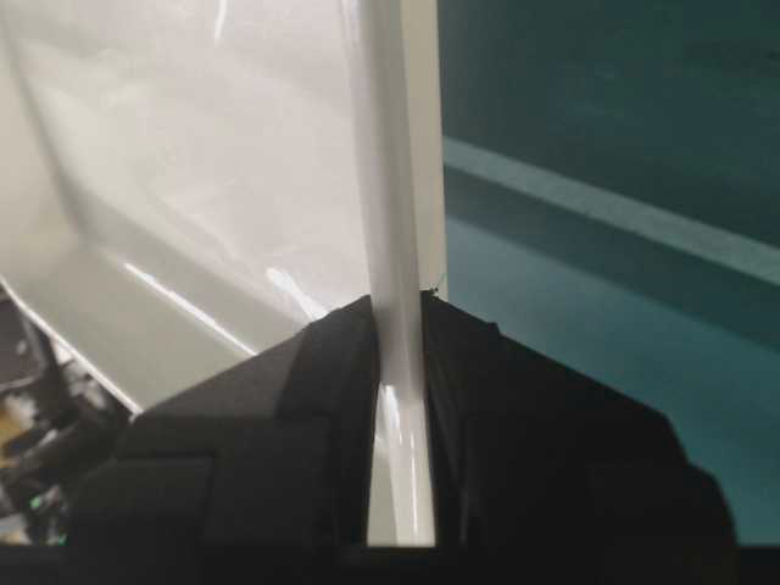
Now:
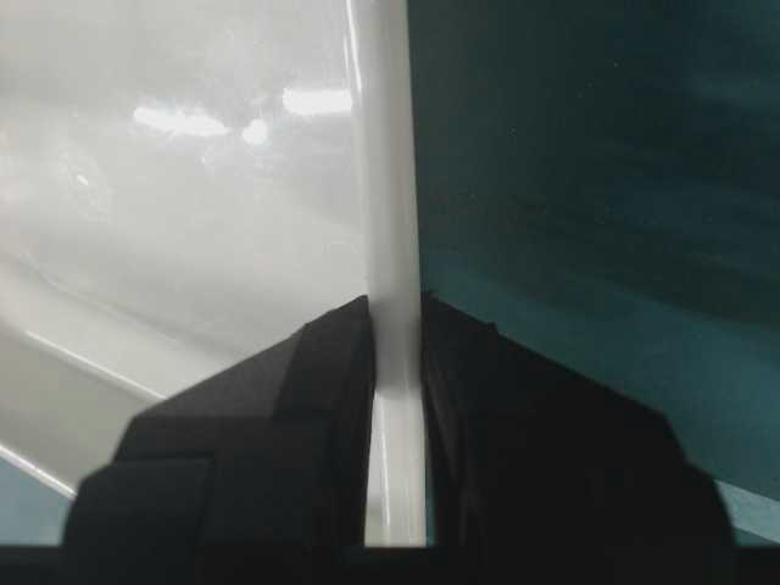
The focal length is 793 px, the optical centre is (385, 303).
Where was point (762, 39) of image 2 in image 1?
out of view
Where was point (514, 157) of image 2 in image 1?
out of view
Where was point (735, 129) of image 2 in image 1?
out of view
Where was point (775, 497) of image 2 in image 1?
out of view
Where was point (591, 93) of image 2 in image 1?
out of view
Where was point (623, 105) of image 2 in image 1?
out of view
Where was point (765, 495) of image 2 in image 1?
out of view
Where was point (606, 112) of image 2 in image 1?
out of view
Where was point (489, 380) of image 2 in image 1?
on the gripper
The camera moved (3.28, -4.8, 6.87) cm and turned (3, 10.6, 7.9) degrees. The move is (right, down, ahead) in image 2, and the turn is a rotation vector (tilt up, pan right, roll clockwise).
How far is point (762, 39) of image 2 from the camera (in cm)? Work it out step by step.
In image 1: out of view, so can't triangulate
Estimated depth ≈ 12.0 cm
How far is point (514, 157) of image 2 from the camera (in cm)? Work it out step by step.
In image 1: out of view, so can't triangulate
Estimated depth ≈ 15.1 cm
